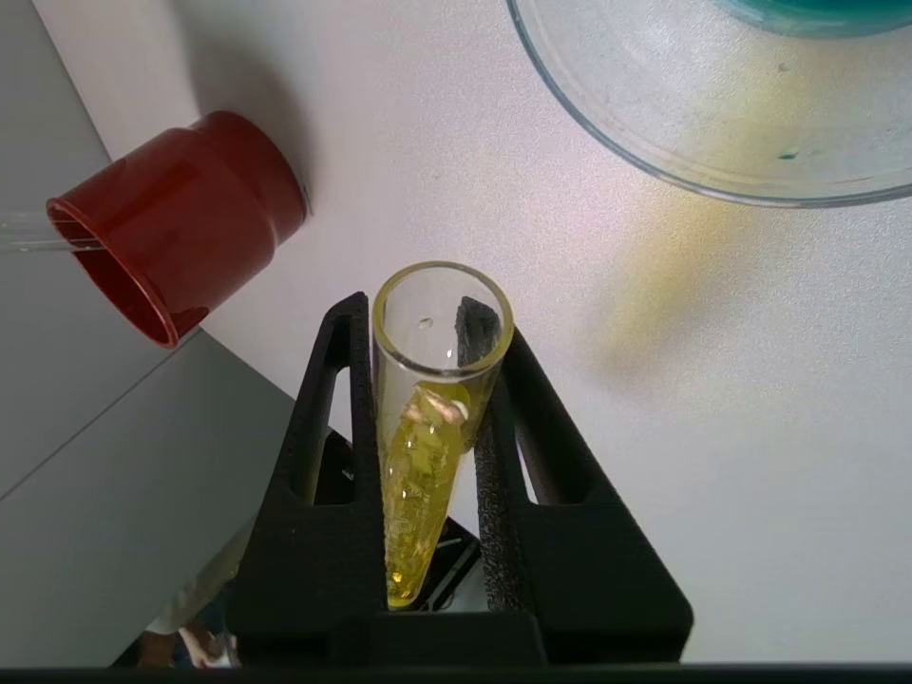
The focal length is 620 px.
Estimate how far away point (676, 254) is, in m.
0.174
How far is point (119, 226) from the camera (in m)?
0.243
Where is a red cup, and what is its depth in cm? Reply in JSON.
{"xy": [193, 207], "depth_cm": 25.8}
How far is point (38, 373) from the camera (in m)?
0.497
